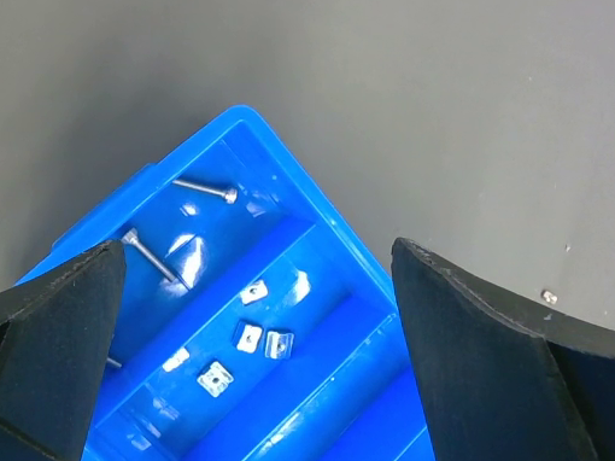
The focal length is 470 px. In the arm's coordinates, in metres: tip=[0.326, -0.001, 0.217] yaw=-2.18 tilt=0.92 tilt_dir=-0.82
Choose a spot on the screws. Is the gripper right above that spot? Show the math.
Screws: pixel (208, 190)
Going straight down, the gripper lands at: (188, 222)
Error right in the picture ~ 0.012 m
Error up in the picture ~ 0.023 m
Picture right, in the arm's axes = (cos(yaw), sin(yaw)) = (cos(-2.18), sin(-2.18)) = (-0.572, -0.820)
Picture up, in the arm's axes = (-sin(yaw), cos(yaw)) = (0.820, -0.572)
Move = error right * picture right + error up * picture up = 0.012 * (-0.572, -0.820) + 0.023 * (0.820, -0.572) = (0.012, -0.023) m
Goal = tip + move = (0.326, -0.001) + (0.012, -0.023) = (0.338, -0.024) m
Length of the move = sqrt(0.012**2 + (-0.023)**2) = 0.026 m
Lined up (within 0.02 m)? 0.026 >= 0.02, so no
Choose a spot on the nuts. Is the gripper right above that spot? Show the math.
Nuts: pixel (247, 337)
Going straight down, the gripper lands at: (188, 222)
Error right in the picture ~ 0.042 m
Error up in the picture ~ -0.085 m
Picture right, in the arm's axes = (cos(yaw), sin(yaw)) = (cos(-2.18), sin(-2.18)) = (-0.572, -0.820)
Picture up, in the arm's axes = (-sin(yaw), cos(yaw)) = (0.820, -0.572)
Move = error right * picture right + error up * picture up = 0.042 * (-0.572, -0.820) + (-0.085) * (0.820, -0.572) = (-0.094, 0.014) m
Goal = tip + move = (0.326, -0.001) + (-0.094, 0.014) = (0.232, 0.013) m
Length of the move = sqrt((-0.094)**2 + 0.014**2) = 0.095 m
Lined up (within 0.02 m)? 0.095 >= 0.02, so no
